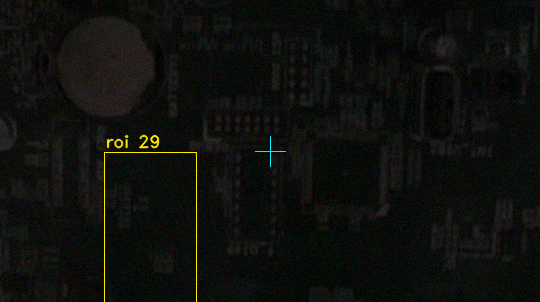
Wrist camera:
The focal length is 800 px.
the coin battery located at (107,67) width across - 2 centimeters
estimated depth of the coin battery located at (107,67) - 16 centimeters
